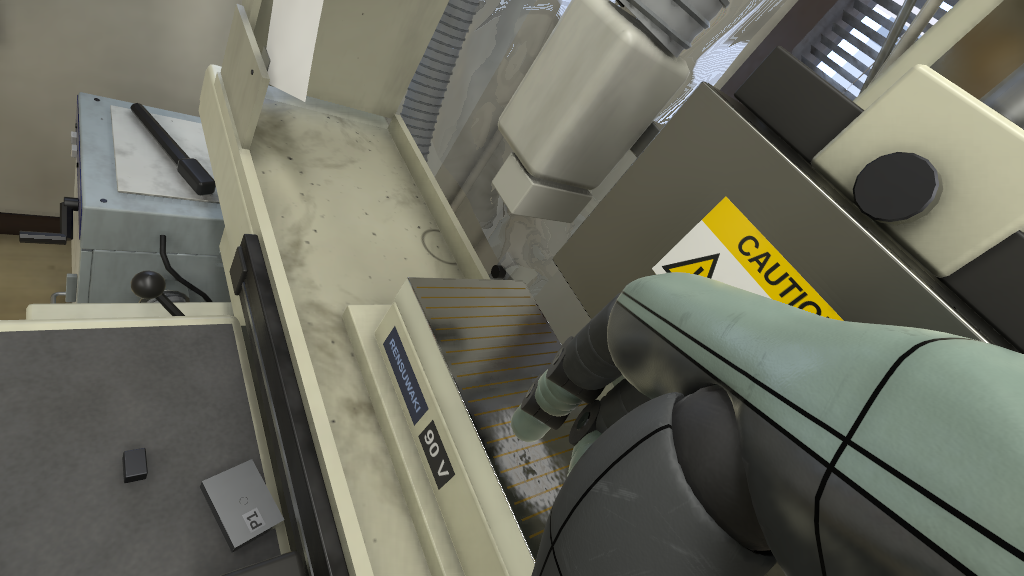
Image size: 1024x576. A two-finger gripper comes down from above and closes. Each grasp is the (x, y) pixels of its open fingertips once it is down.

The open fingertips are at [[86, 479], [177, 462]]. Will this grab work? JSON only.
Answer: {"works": true}

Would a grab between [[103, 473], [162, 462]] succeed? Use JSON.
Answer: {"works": true}

